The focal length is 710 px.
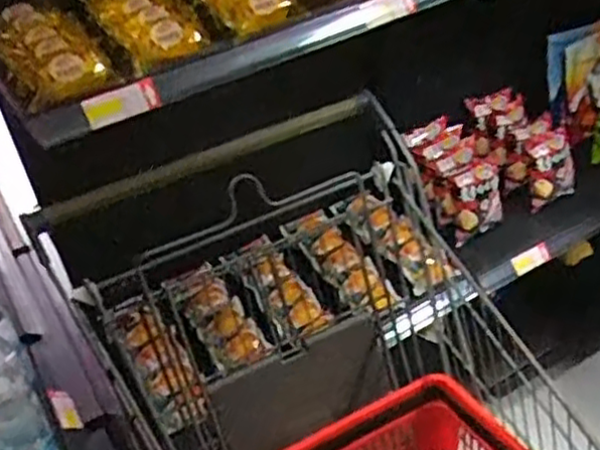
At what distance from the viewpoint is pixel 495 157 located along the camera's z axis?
144.1 centimetres

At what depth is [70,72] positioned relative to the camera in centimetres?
84.1

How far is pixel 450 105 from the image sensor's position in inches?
51.53

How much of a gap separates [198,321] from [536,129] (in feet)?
2.456

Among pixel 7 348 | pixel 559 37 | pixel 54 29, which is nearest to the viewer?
pixel 54 29

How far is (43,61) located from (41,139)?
9.0cm

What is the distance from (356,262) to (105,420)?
0.541m

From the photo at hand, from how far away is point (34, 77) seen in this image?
84.1cm

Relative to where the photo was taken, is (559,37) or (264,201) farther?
(559,37)

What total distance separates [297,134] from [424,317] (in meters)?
0.369

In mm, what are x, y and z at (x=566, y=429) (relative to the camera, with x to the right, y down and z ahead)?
(304, 234, 801)

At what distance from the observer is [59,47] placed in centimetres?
86.4

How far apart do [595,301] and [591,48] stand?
0.605 metres

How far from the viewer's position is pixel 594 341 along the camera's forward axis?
1.658 metres

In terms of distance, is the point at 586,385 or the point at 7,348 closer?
the point at 7,348

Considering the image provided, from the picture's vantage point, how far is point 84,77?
2.772ft

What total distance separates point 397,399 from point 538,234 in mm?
690

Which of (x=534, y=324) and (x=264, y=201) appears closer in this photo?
(x=264, y=201)

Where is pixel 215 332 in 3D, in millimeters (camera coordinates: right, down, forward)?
(-150, 193, 1287)

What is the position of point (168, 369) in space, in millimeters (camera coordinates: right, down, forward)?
(-226, 250, 1242)

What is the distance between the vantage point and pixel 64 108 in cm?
84.7

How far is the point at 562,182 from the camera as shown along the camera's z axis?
1.388m

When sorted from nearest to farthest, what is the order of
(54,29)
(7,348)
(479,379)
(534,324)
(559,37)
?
(54,29)
(479,379)
(7,348)
(559,37)
(534,324)
